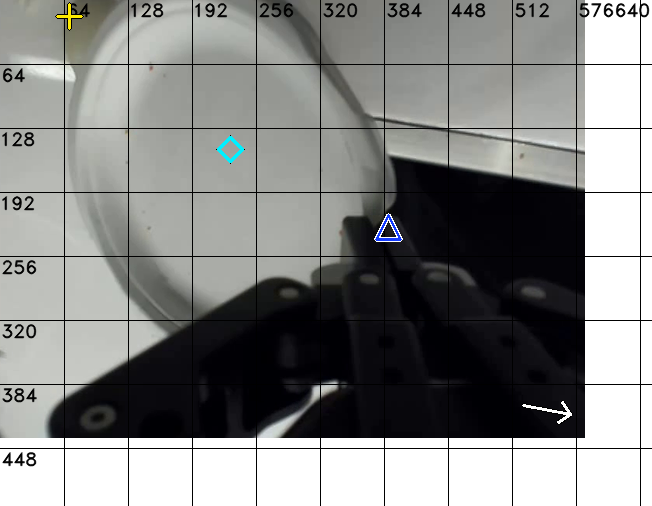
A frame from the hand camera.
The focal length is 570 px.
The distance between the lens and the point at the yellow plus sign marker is 25.8 cm.
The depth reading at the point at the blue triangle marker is 16.1 cm.
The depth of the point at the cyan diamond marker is 20.5 cm.
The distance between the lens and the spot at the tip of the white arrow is 8.1 cm.
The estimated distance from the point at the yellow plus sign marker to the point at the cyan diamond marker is 12.0 cm.
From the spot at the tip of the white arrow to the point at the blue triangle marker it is 8.5 cm.
